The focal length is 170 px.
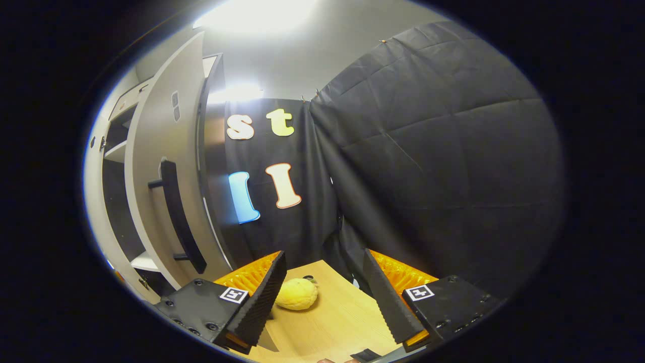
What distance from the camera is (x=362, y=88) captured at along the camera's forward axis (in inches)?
28.47

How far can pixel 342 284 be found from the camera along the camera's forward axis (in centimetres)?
58.8

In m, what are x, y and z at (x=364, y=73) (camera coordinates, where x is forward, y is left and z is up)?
(0.681, -0.233, 0.714)

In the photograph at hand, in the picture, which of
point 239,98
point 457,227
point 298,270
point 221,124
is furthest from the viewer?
point 239,98

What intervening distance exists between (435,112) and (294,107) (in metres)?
1.149

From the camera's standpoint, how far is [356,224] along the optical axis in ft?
3.161

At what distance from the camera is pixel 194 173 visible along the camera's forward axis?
0.885ft

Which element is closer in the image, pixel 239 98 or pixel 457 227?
pixel 457 227

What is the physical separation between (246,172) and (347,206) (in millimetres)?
655

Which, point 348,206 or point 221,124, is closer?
point 221,124

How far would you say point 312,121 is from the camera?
124.5cm

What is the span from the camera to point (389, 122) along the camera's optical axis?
0.628 m

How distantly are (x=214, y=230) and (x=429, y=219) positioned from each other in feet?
2.358

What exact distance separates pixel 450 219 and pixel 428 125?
41.0 cm

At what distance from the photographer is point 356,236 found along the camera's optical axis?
3.310 feet

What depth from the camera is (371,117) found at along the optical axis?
714mm

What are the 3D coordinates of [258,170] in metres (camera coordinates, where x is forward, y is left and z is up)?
(0.919, 0.396, 0.103)

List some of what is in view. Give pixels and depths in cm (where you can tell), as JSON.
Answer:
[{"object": "yellow fruit", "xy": [297, 294], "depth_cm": 44.4}, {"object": "table", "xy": [332, 322]}]
